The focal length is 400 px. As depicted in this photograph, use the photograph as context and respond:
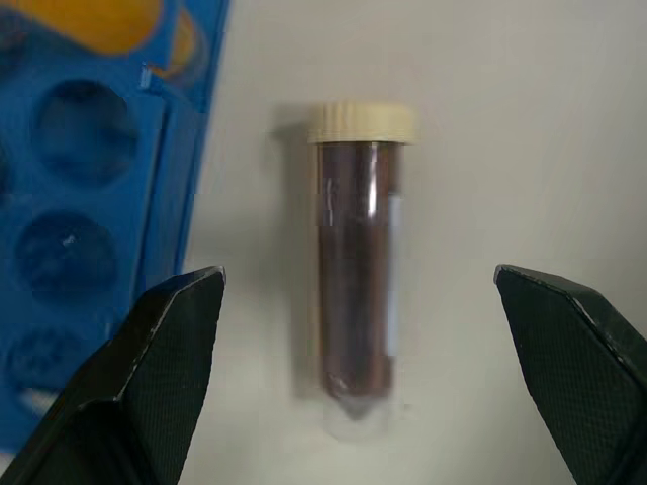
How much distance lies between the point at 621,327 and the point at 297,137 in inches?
4.56

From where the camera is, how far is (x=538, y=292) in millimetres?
82

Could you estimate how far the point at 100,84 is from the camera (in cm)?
10.5

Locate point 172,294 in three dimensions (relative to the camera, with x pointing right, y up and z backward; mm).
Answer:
(-28, -9, -74)

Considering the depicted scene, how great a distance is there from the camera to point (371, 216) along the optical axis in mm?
134

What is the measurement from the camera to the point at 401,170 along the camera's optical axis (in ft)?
0.496

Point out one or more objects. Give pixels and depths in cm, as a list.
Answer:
- cream cap [361, 122]: 12.7 cm
- loose test tube [357, 289]: 13.8 cm

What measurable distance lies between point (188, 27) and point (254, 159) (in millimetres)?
48

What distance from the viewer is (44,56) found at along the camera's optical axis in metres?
0.102

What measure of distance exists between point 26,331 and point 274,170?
0.311 feet

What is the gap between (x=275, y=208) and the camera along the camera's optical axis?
154mm

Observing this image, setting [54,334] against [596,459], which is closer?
[596,459]

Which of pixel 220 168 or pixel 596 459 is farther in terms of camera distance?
pixel 220 168

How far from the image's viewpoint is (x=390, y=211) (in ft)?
0.457

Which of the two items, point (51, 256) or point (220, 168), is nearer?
point (51, 256)

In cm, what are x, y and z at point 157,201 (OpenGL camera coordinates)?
(-4.8, 1.2, -11.5)

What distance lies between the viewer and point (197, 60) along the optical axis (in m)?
0.132

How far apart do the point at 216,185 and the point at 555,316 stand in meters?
0.120
